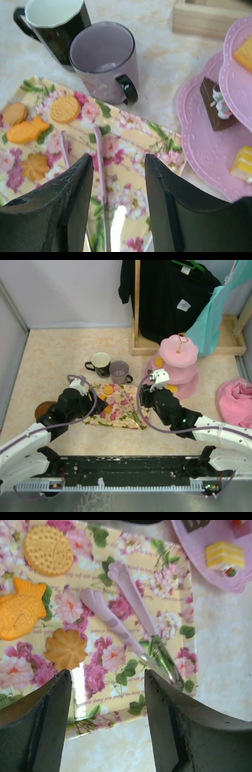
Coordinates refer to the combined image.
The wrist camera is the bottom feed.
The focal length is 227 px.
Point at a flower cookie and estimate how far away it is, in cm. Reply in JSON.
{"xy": [66, 648], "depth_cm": 21.8}
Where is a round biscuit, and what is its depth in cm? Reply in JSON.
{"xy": [49, 542], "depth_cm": 21.3}
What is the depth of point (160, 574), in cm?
30.4
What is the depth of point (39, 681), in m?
0.215
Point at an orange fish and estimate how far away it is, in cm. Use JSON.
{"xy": [17, 614], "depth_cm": 18.9}
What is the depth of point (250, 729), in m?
0.042
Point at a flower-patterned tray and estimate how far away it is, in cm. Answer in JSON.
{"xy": [144, 548], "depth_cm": 28.8}
